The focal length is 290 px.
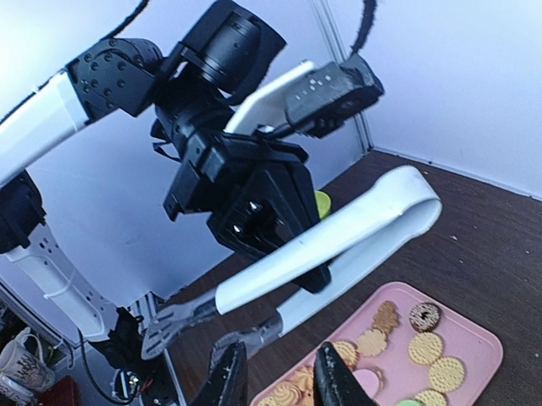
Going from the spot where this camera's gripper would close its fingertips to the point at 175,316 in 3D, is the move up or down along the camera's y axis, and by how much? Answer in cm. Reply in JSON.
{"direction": "down", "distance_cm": 2.7}

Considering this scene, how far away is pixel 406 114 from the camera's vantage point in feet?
2.071

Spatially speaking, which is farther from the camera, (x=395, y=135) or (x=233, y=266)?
(x=395, y=135)

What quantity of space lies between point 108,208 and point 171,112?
1.427ft

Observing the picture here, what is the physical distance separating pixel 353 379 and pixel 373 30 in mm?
684

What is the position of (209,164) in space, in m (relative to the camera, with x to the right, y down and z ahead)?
(-0.036, -0.020, 0.153)

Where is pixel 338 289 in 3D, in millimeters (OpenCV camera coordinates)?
(36, 50, 155)

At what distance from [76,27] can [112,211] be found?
0.389 meters

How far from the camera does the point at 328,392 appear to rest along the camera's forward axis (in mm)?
64

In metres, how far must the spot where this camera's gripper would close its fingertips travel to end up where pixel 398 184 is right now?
0.084

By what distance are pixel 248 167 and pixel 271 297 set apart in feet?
1.294

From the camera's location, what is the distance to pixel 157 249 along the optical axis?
0.623 meters

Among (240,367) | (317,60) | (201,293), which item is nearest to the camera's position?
(240,367)

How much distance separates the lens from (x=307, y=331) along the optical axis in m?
0.420

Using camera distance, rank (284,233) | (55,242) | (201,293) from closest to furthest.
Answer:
(284,233) < (55,242) < (201,293)

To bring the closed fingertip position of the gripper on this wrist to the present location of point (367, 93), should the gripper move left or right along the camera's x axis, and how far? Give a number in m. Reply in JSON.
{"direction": "right", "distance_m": 0.047}

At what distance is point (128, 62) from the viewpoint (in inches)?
6.84

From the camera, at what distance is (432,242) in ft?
1.486

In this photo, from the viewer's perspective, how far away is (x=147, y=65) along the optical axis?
0.188 m

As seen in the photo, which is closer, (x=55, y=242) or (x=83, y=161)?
(x=55, y=242)

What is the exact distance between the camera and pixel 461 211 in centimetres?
47.1

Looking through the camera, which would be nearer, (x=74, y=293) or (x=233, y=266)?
(x=74, y=293)

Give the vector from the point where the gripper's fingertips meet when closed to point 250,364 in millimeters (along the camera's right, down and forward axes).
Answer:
(-41, 205, 312)

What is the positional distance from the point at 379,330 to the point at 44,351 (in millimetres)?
786

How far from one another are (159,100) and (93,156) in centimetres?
37.9

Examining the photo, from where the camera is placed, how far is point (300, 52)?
0.639 metres

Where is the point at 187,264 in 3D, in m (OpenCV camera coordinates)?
(-0.214, 0.155, 0.670)
